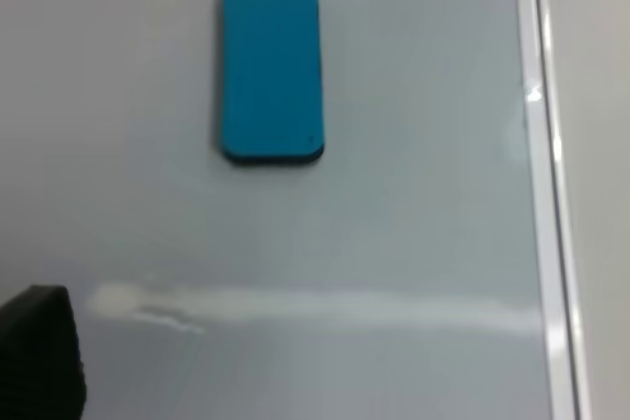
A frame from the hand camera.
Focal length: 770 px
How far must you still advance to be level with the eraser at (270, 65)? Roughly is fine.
12 in

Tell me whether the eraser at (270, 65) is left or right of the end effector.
left

